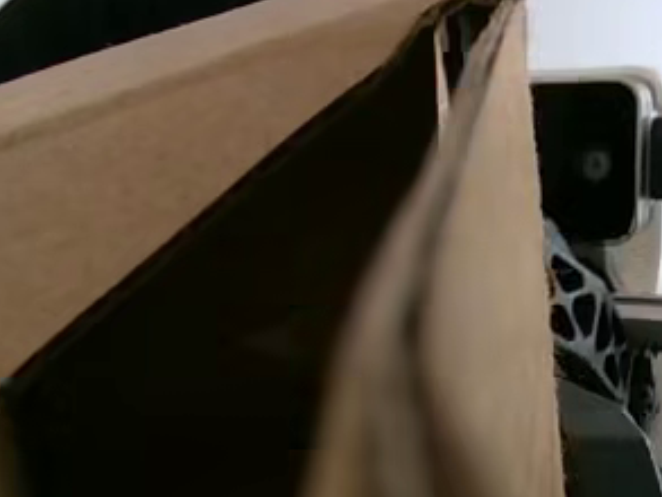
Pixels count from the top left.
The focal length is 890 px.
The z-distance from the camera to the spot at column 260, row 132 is 5.8 cm.
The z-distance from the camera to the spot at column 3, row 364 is 5.5 cm.
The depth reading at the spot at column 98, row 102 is 5.8 cm.
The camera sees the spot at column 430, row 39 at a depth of 6.3 cm.
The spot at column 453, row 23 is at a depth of 6.5 cm.
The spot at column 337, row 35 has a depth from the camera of 5.9 cm.
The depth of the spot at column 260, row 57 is 5.8 cm.
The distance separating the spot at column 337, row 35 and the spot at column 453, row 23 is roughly 1.0 cm.
